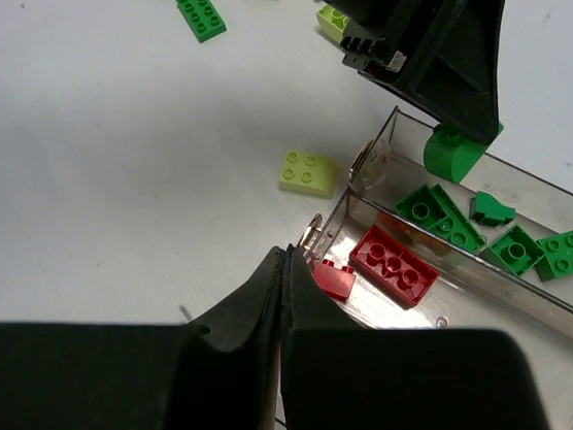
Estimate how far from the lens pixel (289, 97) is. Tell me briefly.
The camera is 15.7 inches from pixel (289, 97).
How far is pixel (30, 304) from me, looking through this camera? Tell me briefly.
About 14.1 inches.
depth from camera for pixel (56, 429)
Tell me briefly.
Estimated at 1.2 inches.
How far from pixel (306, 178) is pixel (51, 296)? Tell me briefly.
My estimate is 9.7 inches.
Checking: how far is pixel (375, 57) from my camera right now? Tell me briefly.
The depth is 7.9 inches.
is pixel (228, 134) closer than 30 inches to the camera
yes
